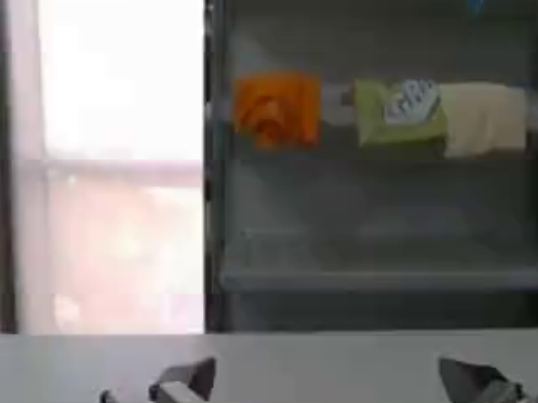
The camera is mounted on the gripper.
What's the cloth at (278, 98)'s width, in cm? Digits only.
17.7
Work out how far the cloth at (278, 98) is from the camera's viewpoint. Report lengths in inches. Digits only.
45.5
